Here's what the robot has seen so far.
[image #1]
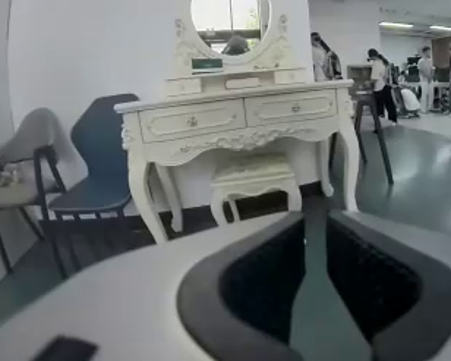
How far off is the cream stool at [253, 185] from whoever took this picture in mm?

Approximately 882 millimetres.

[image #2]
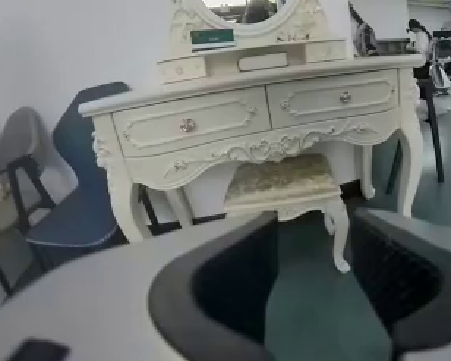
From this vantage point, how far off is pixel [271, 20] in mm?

Approximately 655 millimetres.

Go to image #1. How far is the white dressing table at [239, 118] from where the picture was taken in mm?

Approximately 788 millimetres.

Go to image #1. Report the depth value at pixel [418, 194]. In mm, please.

Approximately 965 millimetres.

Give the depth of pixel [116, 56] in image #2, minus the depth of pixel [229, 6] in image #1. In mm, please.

-129 millimetres.

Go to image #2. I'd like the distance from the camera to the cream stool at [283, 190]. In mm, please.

Approximately 612 millimetres.

